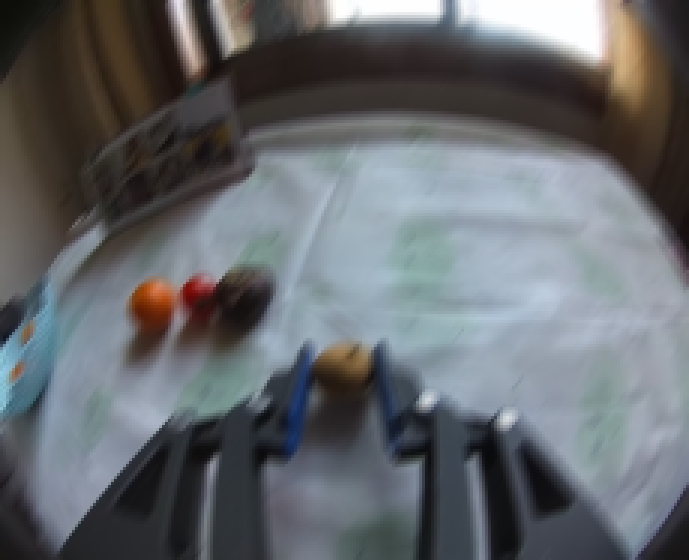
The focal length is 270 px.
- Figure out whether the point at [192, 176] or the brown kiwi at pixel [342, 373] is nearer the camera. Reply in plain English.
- Of the brown kiwi at pixel [342, 373] and the point at [192, 176], nearest the camera position is the brown kiwi at pixel [342, 373].
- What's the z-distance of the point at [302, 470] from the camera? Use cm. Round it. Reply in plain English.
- The distance between the lens and the point at [302, 470] is 10 cm.
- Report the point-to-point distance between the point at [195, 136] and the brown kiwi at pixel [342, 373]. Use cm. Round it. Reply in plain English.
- A string stretched from the point at [195, 136] to the brown kiwi at pixel [342, 373] would measure 34 cm.
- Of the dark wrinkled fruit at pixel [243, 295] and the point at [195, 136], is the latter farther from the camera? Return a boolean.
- true
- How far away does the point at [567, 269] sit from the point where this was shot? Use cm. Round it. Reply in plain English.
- From the viewpoint of this photo, the point at [567, 269] is 14 cm away.
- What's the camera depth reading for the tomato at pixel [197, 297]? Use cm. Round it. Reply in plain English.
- The distance from the camera to the tomato at pixel [197, 297] comes out to 15 cm.
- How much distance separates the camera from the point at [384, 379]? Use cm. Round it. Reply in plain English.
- In camera coordinates, the point at [384, 379] has a depth of 9 cm.
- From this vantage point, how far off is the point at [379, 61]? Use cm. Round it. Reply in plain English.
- The camera is separated from the point at [379, 61] by 45 cm.
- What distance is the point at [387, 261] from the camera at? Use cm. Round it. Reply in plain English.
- In camera coordinates, the point at [387, 261] has a depth of 17 cm.
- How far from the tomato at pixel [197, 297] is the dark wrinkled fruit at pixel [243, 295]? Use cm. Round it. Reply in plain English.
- The dark wrinkled fruit at pixel [243, 295] and the tomato at pixel [197, 297] are 4 cm apart.
